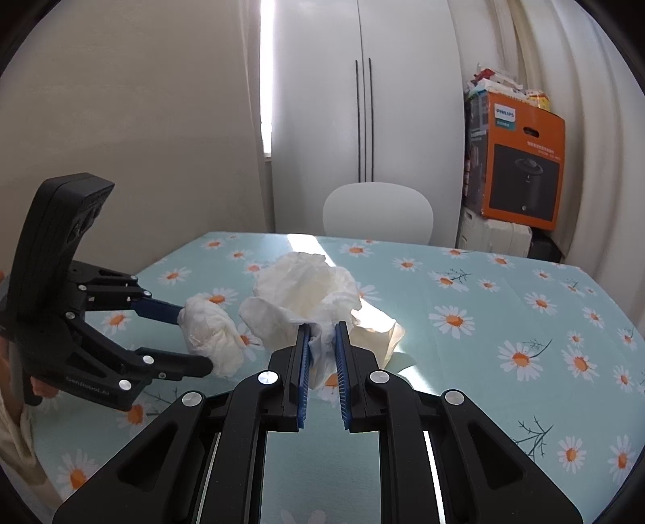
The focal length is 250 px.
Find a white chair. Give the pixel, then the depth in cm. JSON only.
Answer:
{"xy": [377, 214], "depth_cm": 83.0}

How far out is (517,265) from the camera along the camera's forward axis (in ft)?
1.240

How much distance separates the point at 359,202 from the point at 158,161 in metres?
0.654

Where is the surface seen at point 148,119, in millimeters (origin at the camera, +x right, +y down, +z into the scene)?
(-339, -301, 342)

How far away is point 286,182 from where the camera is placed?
1.229 meters

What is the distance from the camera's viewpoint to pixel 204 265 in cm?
41.4

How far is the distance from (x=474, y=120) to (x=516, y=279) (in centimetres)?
88.6

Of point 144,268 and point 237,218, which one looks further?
point 237,218

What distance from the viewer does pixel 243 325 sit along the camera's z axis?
26.8 cm

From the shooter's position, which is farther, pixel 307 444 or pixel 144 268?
pixel 144 268

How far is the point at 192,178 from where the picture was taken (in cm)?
51.5

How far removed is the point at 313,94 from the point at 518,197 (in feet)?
3.416

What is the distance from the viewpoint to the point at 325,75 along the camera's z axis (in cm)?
92.9

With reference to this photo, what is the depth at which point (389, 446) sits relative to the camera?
1.87 inches

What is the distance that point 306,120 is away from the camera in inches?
41.65

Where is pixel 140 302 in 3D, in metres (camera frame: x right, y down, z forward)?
(-0.145, 0.028, 0.165)

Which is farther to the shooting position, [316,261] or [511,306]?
[511,306]

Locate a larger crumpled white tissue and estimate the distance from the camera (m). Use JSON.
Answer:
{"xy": [298, 295], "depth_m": 0.133}

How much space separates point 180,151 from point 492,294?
0.667 meters
